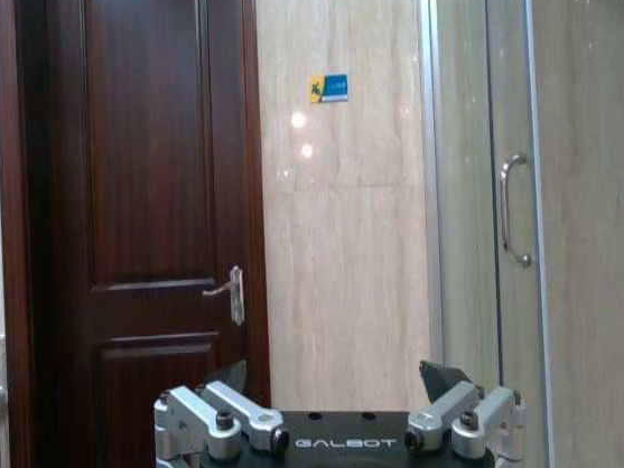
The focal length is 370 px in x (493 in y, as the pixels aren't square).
Report the depth value at the surface at [80, 343]. Round it.
The camera is 1.2 metres from the surface at [80, 343].

Estimate the camera's range to the surface at [392, 91]. Round it.
It's roughly 1.2 metres from the lens.

Report the depth value at the surface at [309, 319]. Round it.
It's 1.1 metres away.

Tell me how far into the scene the surface at [126, 344] sits, measured from the camera. Round it.
Looks like 1.2 metres.

